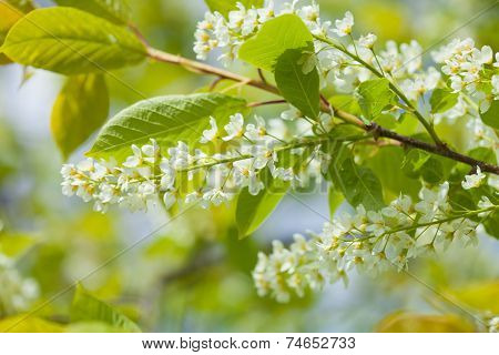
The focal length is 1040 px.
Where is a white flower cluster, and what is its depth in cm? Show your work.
Position in the image: (194, 166)
Endpoints: (63, 191), (318, 146)
Size in the image = √((318 − 63)² + (191 − 146)²) = 259 px
True size ≈ 10.5 cm
Distance from the camera = focal length × true size ÷ size in the image = 1040 × 10.5 ÷ 259 = 42.2 cm
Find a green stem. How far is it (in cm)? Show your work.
Position in the image: (390, 84)
Endpoints: (314, 34), (444, 144)
Size in the image = √((444 − 314)² + (144 − 34)²) = 170 px
True size ≈ 7.1 cm
Distance from the camera = focal length × true size ÷ size in the image = 1040 × 7.1 ÷ 170 = 43.4 cm
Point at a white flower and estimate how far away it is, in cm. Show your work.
Position in the image: (433, 202)
Endpoints: (420, 221), (448, 183)
Size in the image = √((448 − 420)² + (221 − 183)²) = 47 px
True size ≈ 1.9 cm
Distance from the camera = focal length × true size ÷ size in the image = 1040 × 1.9 ÷ 47 = 42.0 cm
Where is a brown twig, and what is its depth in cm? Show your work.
Position in the image: (265, 103)
Endpoints: (247, 105), (286, 101)
Size in the image = √((286 − 247)² + (105 − 101)²) = 39 px
True size ≈ 1.8 cm
Distance from the camera = focal length × true size ÷ size in the image = 1040 × 1.8 ÷ 39 = 48.0 cm
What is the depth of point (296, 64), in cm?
42.8
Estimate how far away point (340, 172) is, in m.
0.45
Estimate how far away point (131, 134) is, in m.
0.44
